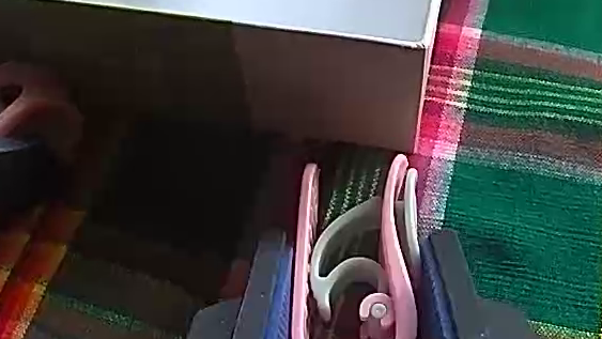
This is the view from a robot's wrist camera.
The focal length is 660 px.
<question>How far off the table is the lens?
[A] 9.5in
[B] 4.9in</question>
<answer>B</answer>
